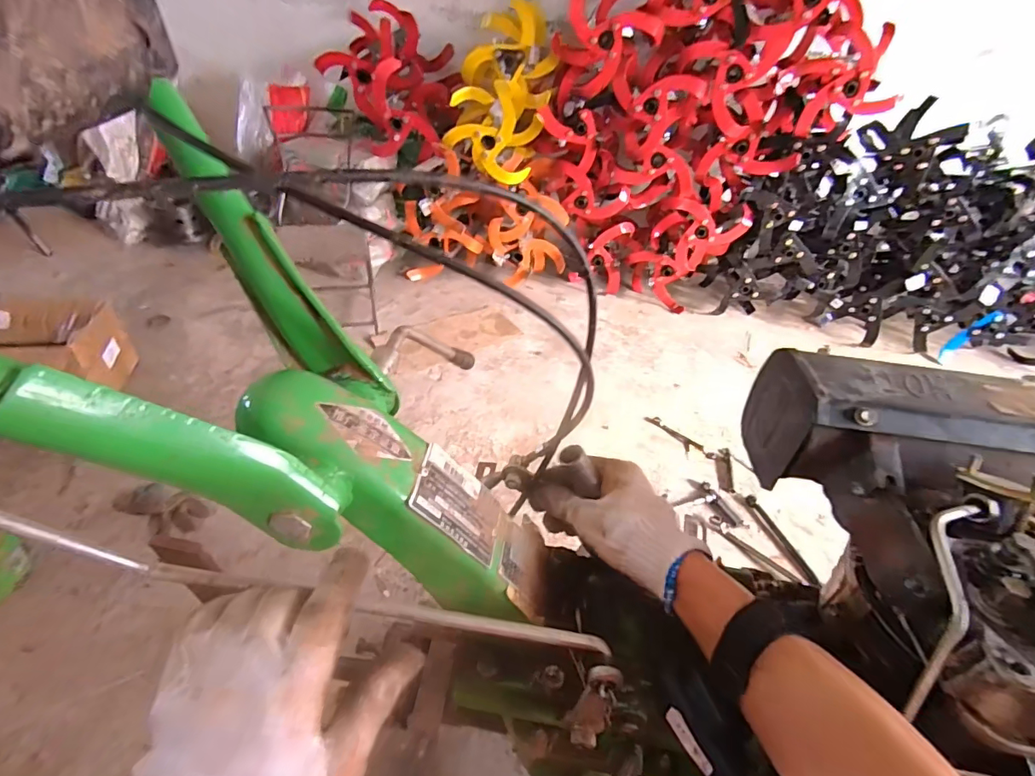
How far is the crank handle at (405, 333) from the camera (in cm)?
46.8
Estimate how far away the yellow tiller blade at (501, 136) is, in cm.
162.8
